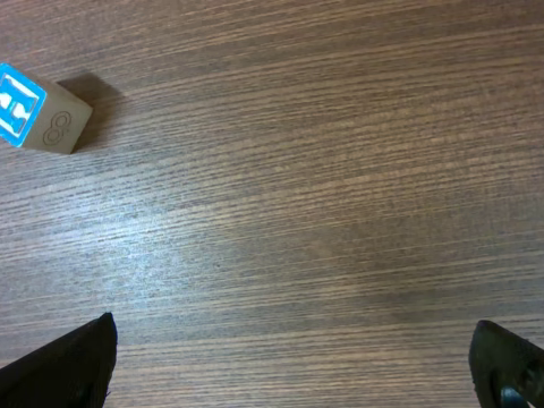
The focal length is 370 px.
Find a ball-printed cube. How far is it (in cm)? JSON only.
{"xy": [31, 111], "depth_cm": 17.3}
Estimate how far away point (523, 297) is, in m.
0.16
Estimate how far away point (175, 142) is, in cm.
19.0
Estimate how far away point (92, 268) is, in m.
0.20
